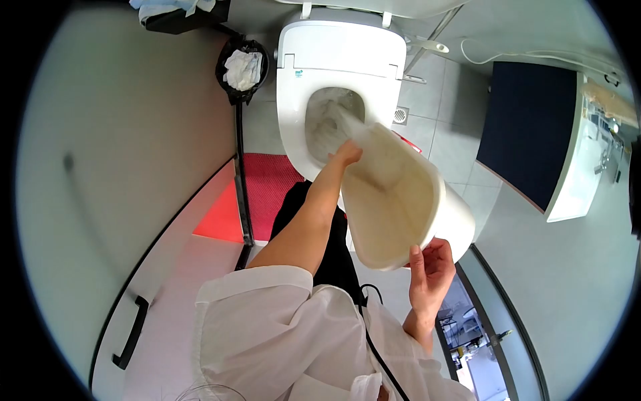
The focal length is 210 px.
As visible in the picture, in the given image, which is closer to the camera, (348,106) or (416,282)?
(416,282)

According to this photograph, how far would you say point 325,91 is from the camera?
0.70m

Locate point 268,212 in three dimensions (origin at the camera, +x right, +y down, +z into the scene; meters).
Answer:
(-0.425, 0.160, 1.327)

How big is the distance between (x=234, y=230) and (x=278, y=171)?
1.718 feet

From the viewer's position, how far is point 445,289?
0.23 meters

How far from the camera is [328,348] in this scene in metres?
0.17

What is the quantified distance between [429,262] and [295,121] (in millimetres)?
586

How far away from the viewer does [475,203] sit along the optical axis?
1.36m

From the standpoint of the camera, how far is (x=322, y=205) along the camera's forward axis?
34.2 centimetres

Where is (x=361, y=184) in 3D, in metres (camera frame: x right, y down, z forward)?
(0.090, -0.013, 0.625)

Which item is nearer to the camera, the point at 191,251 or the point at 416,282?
the point at 416,282

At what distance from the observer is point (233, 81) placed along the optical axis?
2.333 feet

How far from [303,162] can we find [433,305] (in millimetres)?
607

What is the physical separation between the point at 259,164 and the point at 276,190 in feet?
0.67

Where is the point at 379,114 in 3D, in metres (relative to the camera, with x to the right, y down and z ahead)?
(0.164, -0.257, 0.673)

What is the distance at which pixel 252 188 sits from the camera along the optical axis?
1.23 m

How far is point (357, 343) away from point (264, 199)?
118.3cm

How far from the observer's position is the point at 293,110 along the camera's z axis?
2.117 ft

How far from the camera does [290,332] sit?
0.527 feet

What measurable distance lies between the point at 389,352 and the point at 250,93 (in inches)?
34.60
